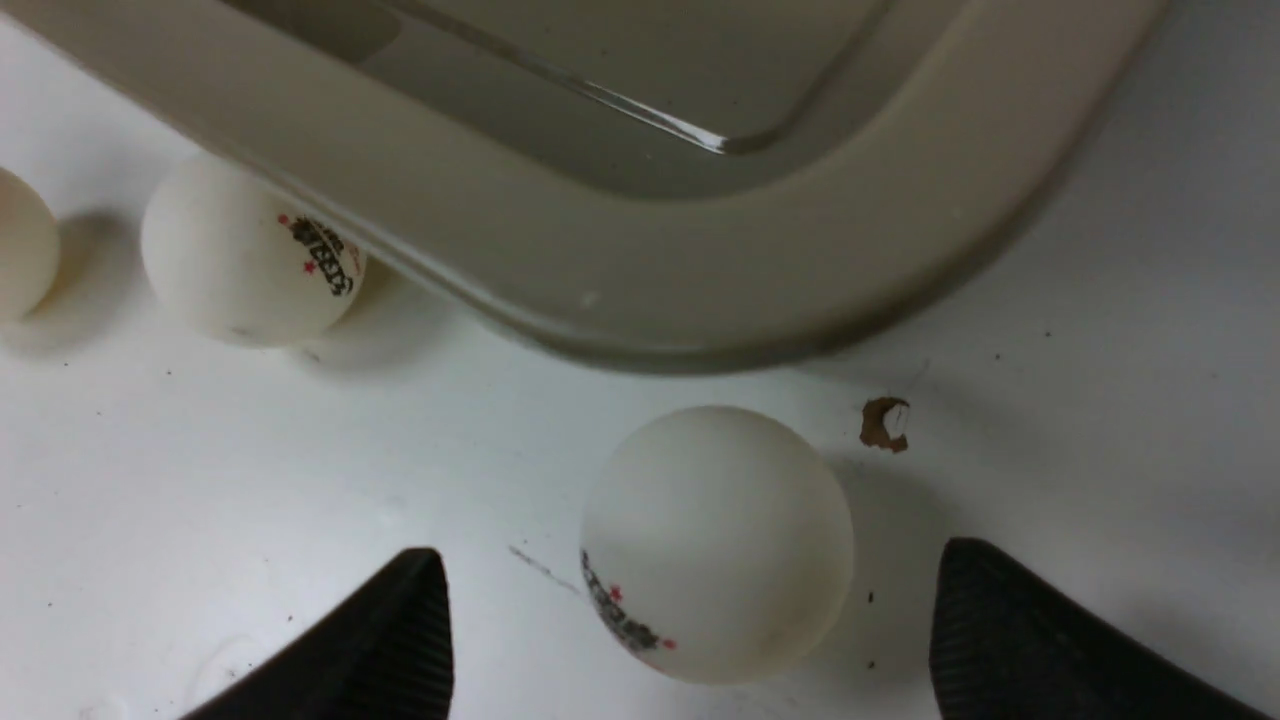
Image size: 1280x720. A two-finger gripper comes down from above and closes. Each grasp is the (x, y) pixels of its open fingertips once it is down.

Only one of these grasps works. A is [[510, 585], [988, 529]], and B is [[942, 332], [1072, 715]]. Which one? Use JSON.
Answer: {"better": "A", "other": "misses"}

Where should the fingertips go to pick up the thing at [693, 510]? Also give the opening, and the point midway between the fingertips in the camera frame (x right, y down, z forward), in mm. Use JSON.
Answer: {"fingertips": [[600, 706], [869, 425]], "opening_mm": 61, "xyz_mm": [12, 30, 144]}

